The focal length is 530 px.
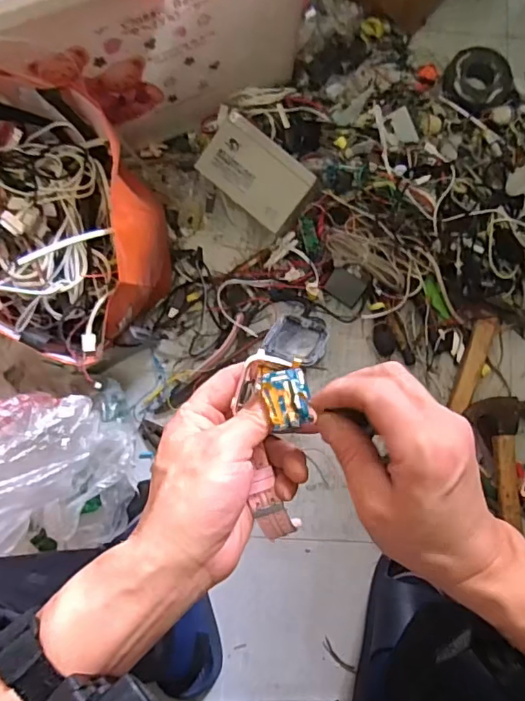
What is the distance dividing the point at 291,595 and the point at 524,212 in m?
0.651

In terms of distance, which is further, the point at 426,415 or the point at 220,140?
the point at 220,140

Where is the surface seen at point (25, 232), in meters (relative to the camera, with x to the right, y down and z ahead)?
(-0.260, -0.127, 0.620)

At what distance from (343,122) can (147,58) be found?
0.299 meters

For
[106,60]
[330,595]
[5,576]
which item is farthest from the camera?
[330,595]

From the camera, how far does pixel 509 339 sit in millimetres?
772

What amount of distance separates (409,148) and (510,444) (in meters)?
0.443

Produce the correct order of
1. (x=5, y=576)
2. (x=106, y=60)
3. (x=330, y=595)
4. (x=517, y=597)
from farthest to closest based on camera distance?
(x=330, y=595) > (x=106, y=60) > (x=5, y=576) > (x=517, y=597)

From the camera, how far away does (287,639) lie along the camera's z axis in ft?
2.286

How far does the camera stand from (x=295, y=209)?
0.758 meters

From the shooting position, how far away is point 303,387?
0.333 metres

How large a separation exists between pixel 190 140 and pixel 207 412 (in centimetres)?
61.4

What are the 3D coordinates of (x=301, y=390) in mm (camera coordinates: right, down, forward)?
(25, 26, 330)

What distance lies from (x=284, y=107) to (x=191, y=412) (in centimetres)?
60.5

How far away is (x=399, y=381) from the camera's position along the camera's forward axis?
296mm

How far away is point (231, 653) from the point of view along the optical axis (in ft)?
2.269

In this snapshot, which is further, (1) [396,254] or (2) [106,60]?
(1) [396,254]

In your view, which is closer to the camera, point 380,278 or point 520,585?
point 520,585

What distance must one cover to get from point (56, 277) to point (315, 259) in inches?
13.63

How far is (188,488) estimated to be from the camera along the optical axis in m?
0.286

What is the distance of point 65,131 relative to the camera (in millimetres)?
693

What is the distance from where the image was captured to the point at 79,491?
0.633m

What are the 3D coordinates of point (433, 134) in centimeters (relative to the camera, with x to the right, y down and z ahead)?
(25.7, -32.1, 81.5)
